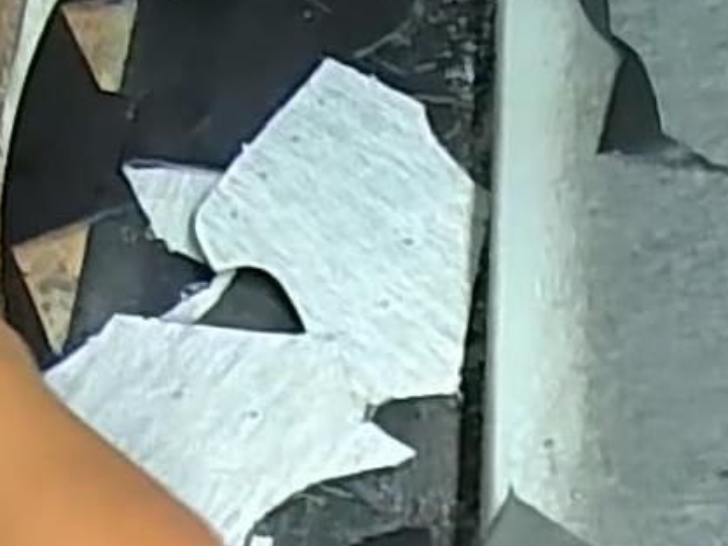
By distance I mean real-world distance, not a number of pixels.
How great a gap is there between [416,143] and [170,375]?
0.131m

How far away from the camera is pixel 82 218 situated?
0.447 m

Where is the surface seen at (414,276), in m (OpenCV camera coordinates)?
(0.018, 0.001, 0.464)

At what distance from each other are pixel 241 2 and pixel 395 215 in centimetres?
10.7

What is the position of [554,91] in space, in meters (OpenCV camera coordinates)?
(0.068, -0.065, 0.456)

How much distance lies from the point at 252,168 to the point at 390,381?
93mm

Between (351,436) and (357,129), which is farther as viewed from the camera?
(357,129)

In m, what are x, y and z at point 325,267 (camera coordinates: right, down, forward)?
(-0.014, -0.002, 0.459)

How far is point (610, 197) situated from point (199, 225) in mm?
145

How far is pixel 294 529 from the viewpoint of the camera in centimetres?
42.7

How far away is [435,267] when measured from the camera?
466 millimetres

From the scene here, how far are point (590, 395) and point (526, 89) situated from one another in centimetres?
11.5

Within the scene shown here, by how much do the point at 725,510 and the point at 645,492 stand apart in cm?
2.5

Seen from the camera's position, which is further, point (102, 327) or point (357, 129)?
point (357, 129)

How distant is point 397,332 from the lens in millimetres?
456

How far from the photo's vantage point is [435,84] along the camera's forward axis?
19.66 inches

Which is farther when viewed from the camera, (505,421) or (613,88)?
(613,88)

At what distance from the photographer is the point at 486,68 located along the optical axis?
0.506m

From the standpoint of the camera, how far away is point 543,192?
442 millimetres

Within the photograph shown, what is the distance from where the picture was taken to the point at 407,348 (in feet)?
1.490

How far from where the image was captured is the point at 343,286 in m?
0.459
